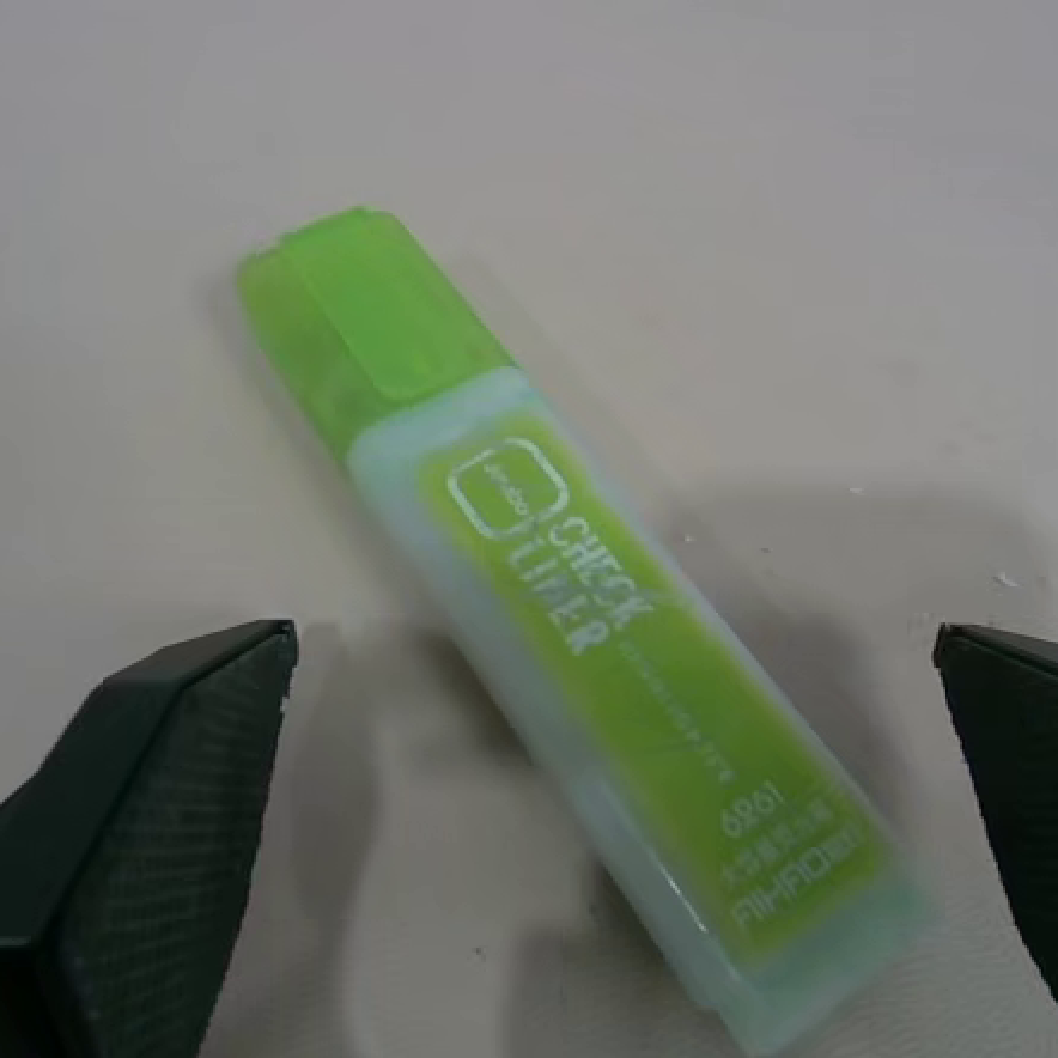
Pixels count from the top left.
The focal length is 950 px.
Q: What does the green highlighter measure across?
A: 2.3 cm
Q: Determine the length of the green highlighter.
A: 10.5 cm
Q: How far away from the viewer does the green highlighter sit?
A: 8.7 cm
